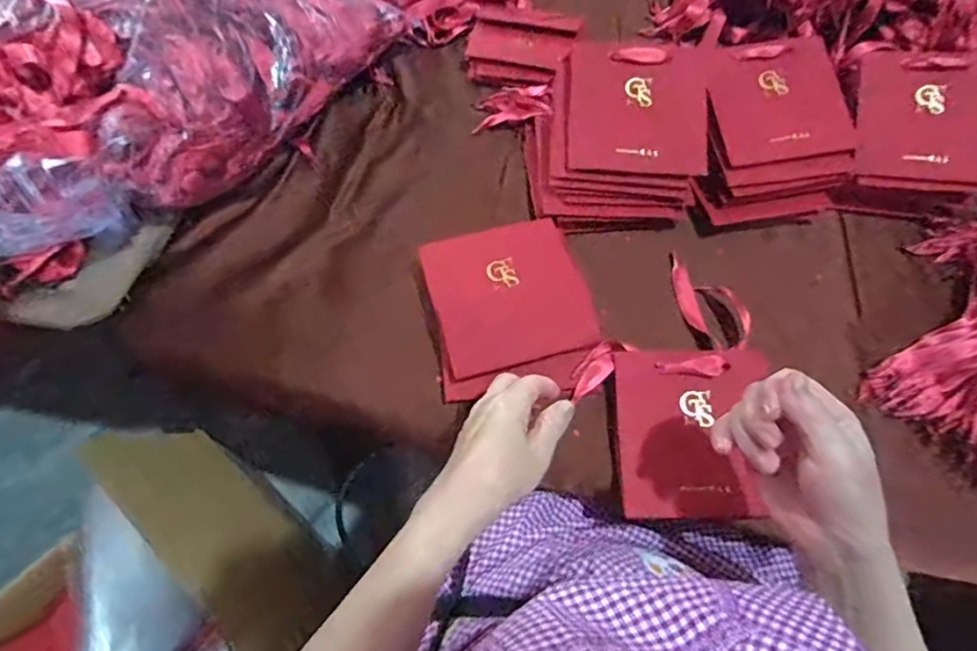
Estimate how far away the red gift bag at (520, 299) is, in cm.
52.7
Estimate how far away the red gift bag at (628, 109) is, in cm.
57.9
